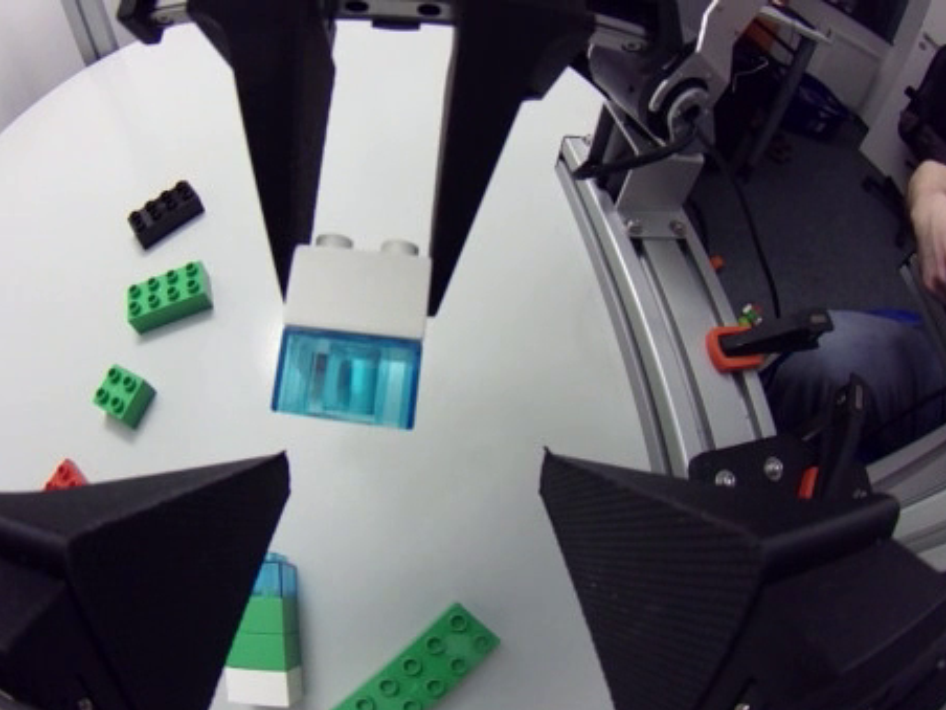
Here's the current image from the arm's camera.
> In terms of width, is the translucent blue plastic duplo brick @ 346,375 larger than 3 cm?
No.
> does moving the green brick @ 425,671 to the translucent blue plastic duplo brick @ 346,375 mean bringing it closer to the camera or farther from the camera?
Closer.
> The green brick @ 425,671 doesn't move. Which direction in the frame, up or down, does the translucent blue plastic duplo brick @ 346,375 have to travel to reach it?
Down.
